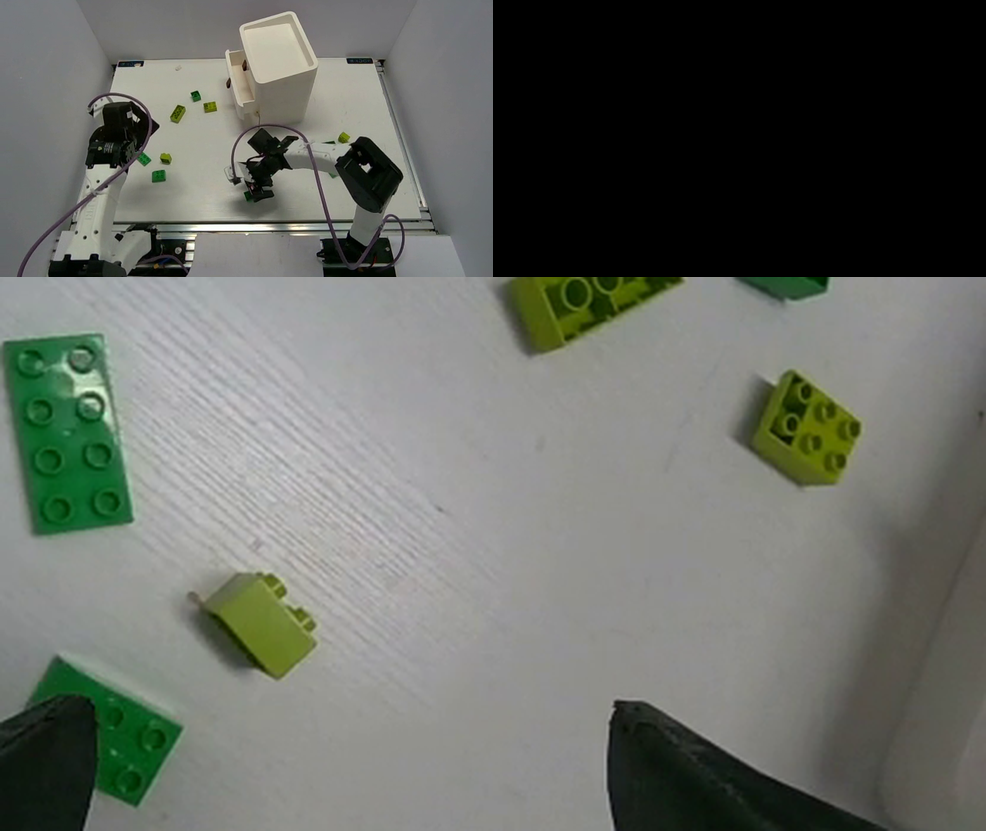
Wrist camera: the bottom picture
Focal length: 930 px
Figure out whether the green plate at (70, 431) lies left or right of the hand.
left

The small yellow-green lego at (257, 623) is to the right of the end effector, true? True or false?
false

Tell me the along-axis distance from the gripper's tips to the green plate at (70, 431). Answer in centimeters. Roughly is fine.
~16 cm

